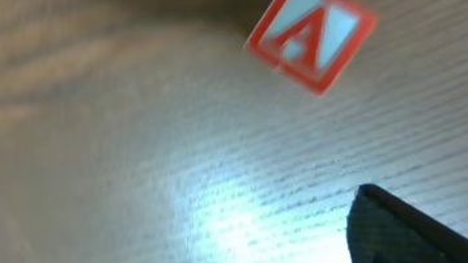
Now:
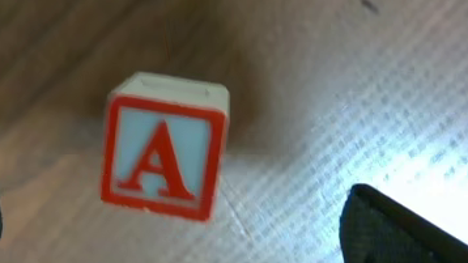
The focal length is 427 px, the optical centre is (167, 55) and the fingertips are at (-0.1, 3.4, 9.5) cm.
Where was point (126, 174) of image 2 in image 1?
[276, 34]
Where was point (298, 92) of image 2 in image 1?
[409, 44]
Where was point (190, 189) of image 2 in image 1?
[319, 65]
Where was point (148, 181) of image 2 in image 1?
[290, 46]
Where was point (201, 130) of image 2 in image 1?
[351, 24]
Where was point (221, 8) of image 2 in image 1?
out of view
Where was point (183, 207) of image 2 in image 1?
[307, 77]
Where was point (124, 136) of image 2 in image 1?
[290, 5]
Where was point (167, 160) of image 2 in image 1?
[314, 36]
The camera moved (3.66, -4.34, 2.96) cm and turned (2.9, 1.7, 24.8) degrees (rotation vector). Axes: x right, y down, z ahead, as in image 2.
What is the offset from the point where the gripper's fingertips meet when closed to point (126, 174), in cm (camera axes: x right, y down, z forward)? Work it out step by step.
Match in image 1: (276, 34)
Lens distortion: small
With the camera's turn undone = (276, 34) rotated by (-2.9, -1.7, -24.8) degrees = (249, 14)
Parallax in y = 14 − 174 = -160 px
Pixels from centre = 14 − 55 = -41 px
Depth = (focal length × move down − pixels from centre × move ahead) ÷ parallax = (427 × (-4.34) − (-41) × 2.96) ÷ (-160) = (-1853.18 − (-121.36)) ÷ (-160) = -1731.82 ÷ (-160) = 10.8 cm
Right of the camera = (x − centre x) × depth ÷ focal length = (126 − 167) × 10.8 ÷ 427 = -1.0 cm
Down from the camera = (y − centre y) × depth ÷ focal length = (174 − 55) × 10.8 ÷ 427 = 3.0 cm
From the fingertips = (right, down, depth) − fingertips = (-1.0, 3.0, 10.8) − (-0.1, 3.4, 9.5) = (-0.9, -0.4, 1.3) cm
Between the fingers? maybe
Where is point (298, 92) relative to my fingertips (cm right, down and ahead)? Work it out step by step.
Match in image 1: (409, 44)
Lens distortion: small
With the camera's turn undone = (409, 44) rotated by (-2.9, -1.7, -24.8) degrees = (370, -31)
Parallax in y = -31 − 92 = -123 px
Pixels from centre = -31 − 55 = -86 px
Depth = (focal length × move down − pixels from centre × move ahead) ÷ parallax = (427 × (-4.34) − (-86) × 2.96) ÷ (-123) = (-1853.18 − (-254.56)) ÷ (-123) = -1598.62 ÷ (-123) = 13.0 cm
Right of the camera = (x − centre x) × depth ÷ focal length = (298 − 167) × 13.0 ÷ 427 = 4.0 cm
Down from the camera = (y − centre y) × depth ÷ focal length = (92 − 55) × 13.0 ÷ 427 = 1.1 cm
From the fingertips = (right, down, depth) − fingertips = (4.0, 1.1, 13.0) − (-0.1, 3.4, 9.5) = (4.1, -2.3, 3.5) cm
Between the fingers? no
